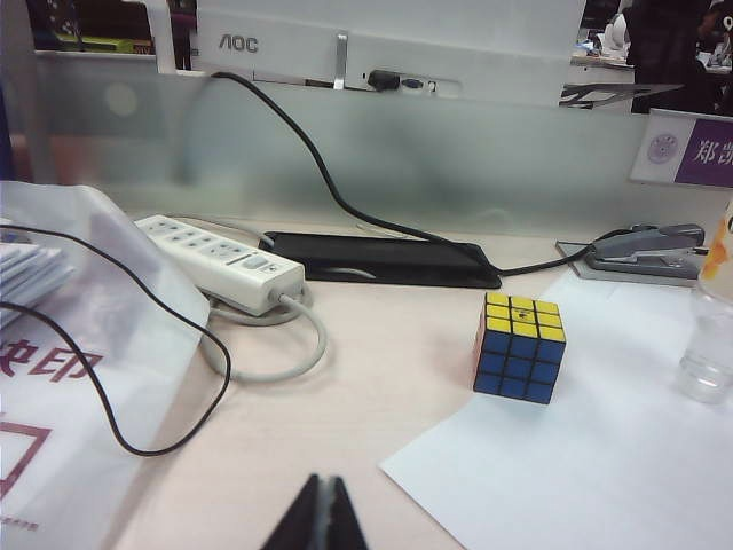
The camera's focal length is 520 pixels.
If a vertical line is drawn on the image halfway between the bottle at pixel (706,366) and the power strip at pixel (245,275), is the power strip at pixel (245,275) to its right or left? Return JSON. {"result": "left"}
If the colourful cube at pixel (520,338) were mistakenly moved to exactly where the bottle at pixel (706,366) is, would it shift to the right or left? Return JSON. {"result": "right"}
